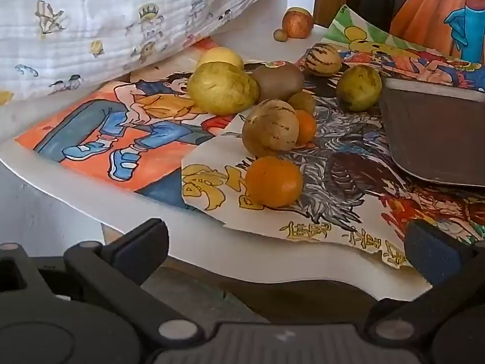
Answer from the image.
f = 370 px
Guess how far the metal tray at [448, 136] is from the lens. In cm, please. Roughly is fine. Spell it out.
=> forty centimetres
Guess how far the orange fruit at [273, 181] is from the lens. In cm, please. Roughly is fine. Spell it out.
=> twenty-three centimetres
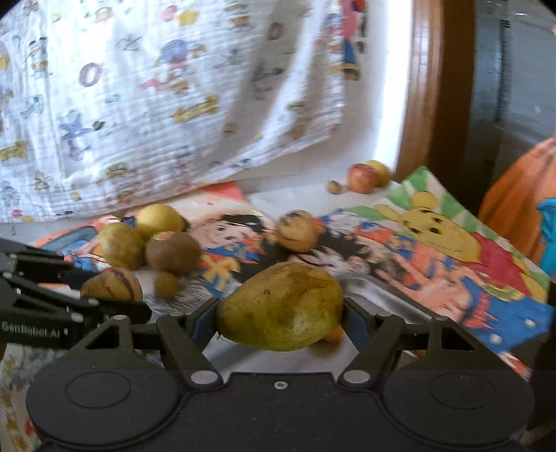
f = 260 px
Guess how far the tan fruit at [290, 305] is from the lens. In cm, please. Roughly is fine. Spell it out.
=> eleven centimetres
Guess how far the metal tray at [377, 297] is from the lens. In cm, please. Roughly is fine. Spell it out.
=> twenty-six centimetres
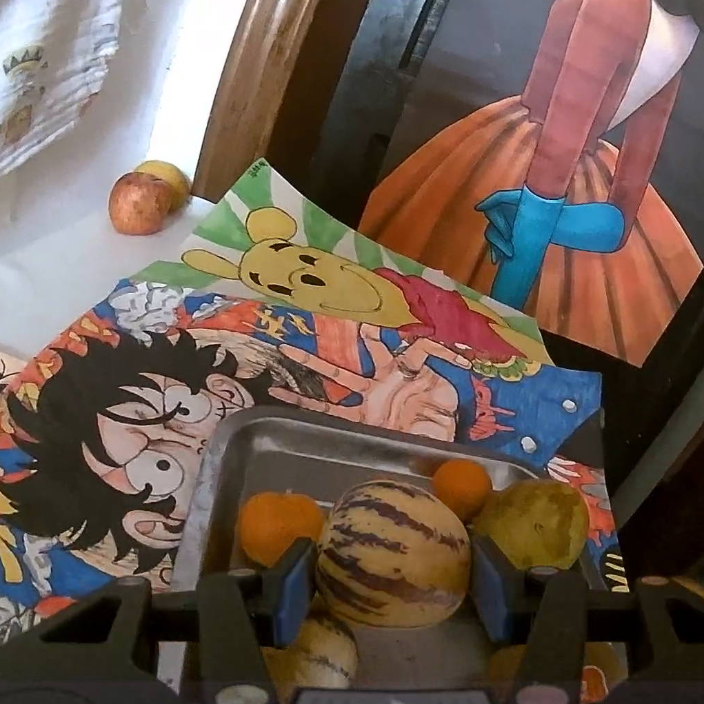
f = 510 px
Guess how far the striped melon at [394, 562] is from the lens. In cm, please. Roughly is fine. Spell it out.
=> thirteen centimetres
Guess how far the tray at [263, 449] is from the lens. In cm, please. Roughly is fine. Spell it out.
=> twenty-six centimetres
